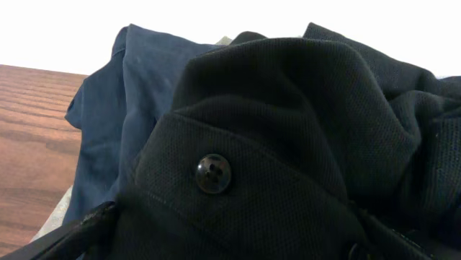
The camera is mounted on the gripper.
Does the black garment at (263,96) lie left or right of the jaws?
right
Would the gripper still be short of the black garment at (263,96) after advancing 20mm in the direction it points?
Nope
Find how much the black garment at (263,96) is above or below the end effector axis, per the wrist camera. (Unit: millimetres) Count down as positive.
-47
